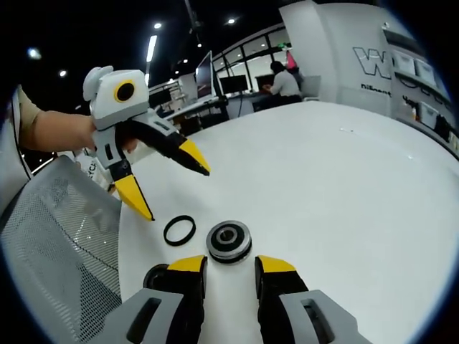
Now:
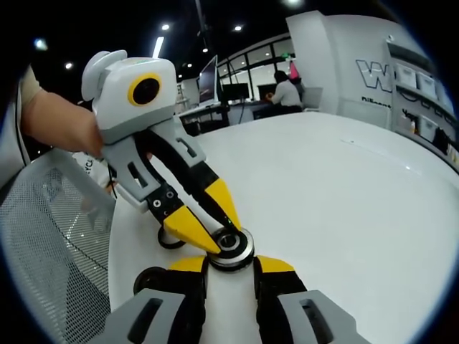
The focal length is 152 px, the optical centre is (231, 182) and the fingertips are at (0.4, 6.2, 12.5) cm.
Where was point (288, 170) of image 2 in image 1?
[286, 162]
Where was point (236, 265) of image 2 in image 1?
[234, 257]
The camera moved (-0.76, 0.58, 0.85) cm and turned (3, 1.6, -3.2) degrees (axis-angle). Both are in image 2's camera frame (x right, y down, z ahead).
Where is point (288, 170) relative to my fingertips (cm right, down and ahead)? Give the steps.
Same point in image 1: (286, 162)
Lens distortion: small
Corrected for the turn = (286, 162) rotated by (-3, -1.6, 3.2) degrees = (282, 173)
Shift in x = 282 − 288 = -6 px, too small to triangulate
Estimated depth ≈ 24.7 cm
Right of the camera ≈ 9.8 cm
Down from the camera ≈ -2.1 cm
From the fingertips = (right, down, depth) − fingertips = (9.8, -2.1, 24.7) − (0.4, 6.2, 12.5) = (9.4, -8.3, 12.2) cm
If I closed now, would that point be between the fingertips? no
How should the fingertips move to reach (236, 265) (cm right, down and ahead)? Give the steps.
Same point in image 1: (234, 257)
Lens distortion: significant, but it mostly cancels in the depth
Corrected for the turn = (234, 257) rotated by (-3, -1.6, 3.2) degrees = (225, 267)
Shift in x = 225 − 236 = -11 px
Pixels from centre = 225 − 231 = -6 px
Depth = (focal length × move right − pixels from centre × move ahead) ÷ shift = (152 × (-0.76) − (-6) × 0.85) ÷ (-11) = (-115.52 − (-5.1)) ÷ (-11) = -110.42 ÷ (-11) = 10.0 cm
Right of the camera ≈ 0.4 cm
Down from the camera ≈ 6.1 cm
From the fingertips = (right, down, depth) − fingertips = (0.4, 6.1, 10.0) − (0.4, 6.2, 12.5) = (0.0, -0.1, -2.5) cm
If I closed now, would that point be between the fingertips? yes
